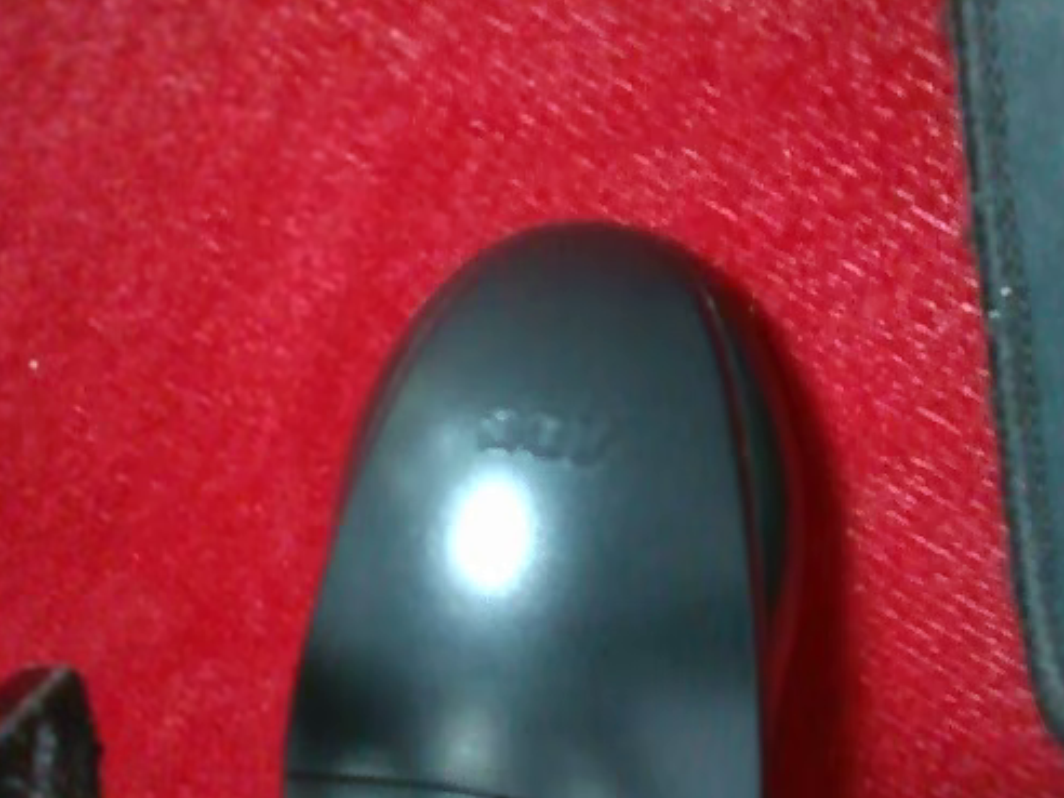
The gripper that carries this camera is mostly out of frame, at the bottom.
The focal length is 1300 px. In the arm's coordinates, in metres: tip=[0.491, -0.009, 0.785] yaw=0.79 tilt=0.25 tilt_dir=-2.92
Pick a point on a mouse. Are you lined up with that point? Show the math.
Mouse: pixel (548, 595)
Spot straight below the gripper: (620, 685)
Gap right in the image: about -0.008 m
Gap up in the image: about 0.009 m
Image right, in the arm's axes = (cos(yaw), sin(yaw)) = (cos(0.79), sin(0.79)) = (0.704, 0.710)
Image up, in the arm's axes = (-sin(yaw), cos(yaw)) = (-0.710, 0.704)
Move = gap right * image right + gap up * image up = -0.008 * (0.704, 0.710) + 0.009 * (-0.710, 0.704) = (-0.012, 0.001) m
New position = tip + move = (0.491, -0.009) + (-0.012, 0.001) = (0.479, -0.008) m
Length of the move = sqrt((-0.012)^2 + 0.001^2) = 0.012 m
Lined up (within 0.02 m)? 0.012 < 0.02, so yes
